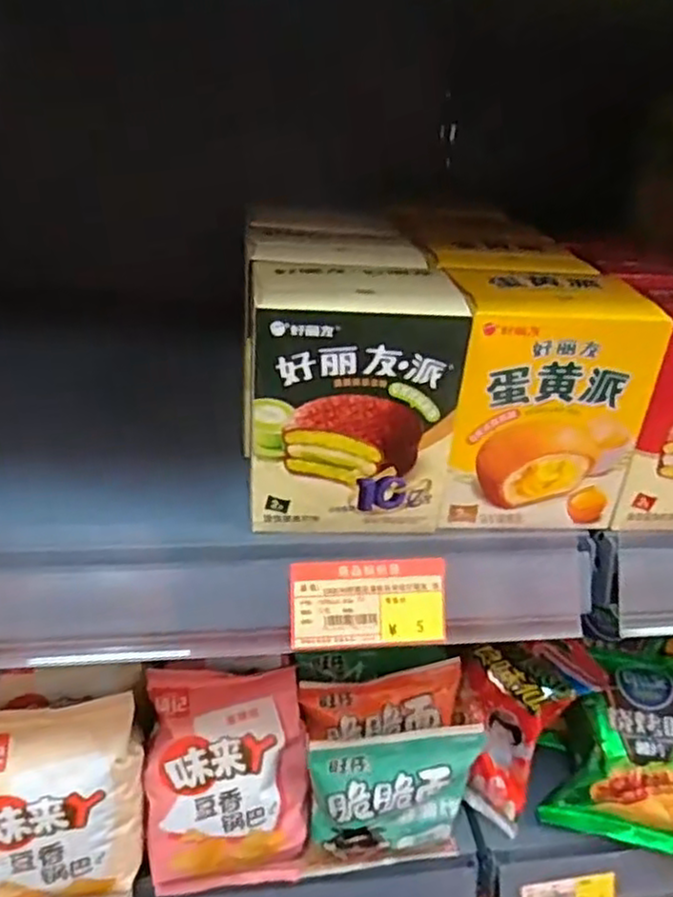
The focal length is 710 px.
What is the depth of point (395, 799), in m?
0.420
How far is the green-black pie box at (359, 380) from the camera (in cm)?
31.4
